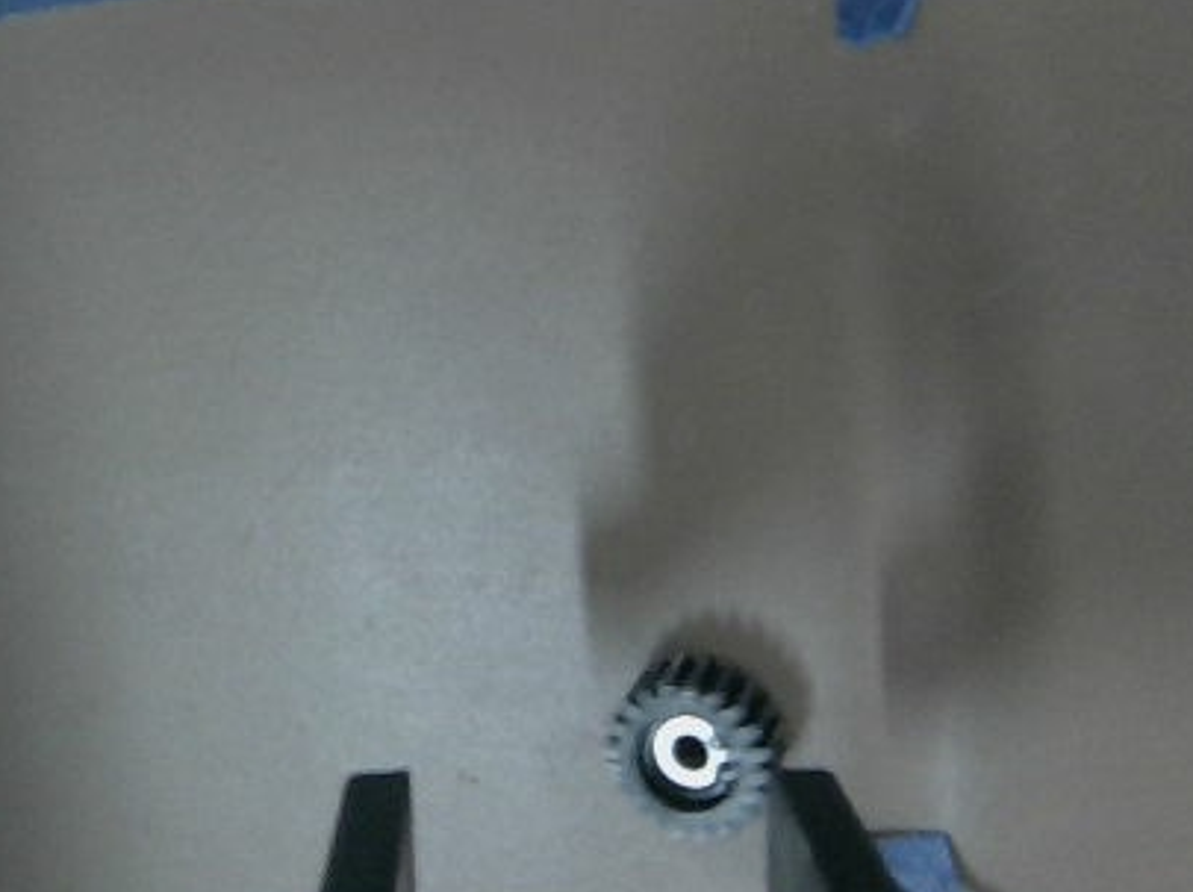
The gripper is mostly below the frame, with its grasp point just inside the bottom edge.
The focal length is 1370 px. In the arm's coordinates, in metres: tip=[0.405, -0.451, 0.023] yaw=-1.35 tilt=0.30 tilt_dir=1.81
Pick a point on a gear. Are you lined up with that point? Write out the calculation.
Gear: pixel (693, 749)
Spot straight below the gripper: (631, 763)
Offset right in the picture ≈ 0.009 m
Offset up in the picture ≈ 0.002 m
Picture right, in the arm's axes = (cos(yaw), sin(yaw)) = (cos(-1.35), sin(-1.35)) = (0.219, -0.976)
Picture up, in the arm's axes = (-sin(yaw), cos(yaw)) = (0.976, 0.219)
Move = offset right * picture right + offset up * picture up = 0.009 * (0.219, -0.976) + 0.002 * (0.976, 0.219) = (0.004, -0.008) m
Target = tip + move = (0.405, -0.451) + (0.004, -0.008) = (0.409, -0.459) m
Distance to move = sqrt(0.004^2 + (-0.008)^2) = 0.009 m
Lined up (within 0.02 m)? 0.009 < 0.02, so yes
